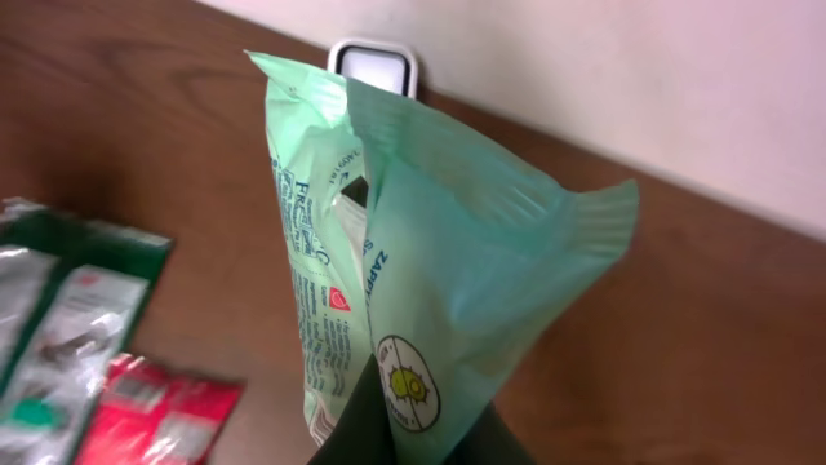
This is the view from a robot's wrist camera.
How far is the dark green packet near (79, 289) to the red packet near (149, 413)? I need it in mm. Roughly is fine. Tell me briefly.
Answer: Around 132 mm.
